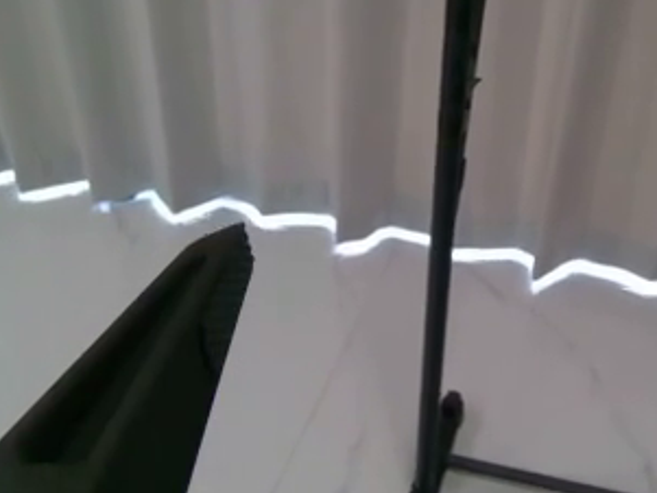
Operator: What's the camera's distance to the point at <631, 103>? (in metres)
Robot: Estimated at 1.222 metres.
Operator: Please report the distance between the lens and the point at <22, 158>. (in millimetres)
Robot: Looks like 1651 millimetres.
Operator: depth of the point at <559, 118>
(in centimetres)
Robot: Depth: 124.6 centimetres.
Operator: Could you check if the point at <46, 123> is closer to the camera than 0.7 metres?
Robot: No.
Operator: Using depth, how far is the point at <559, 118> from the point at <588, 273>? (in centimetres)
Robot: roughly 34.8 centimetres
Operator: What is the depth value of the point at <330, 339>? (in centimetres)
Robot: I'd estimate 125.5 centimetres.
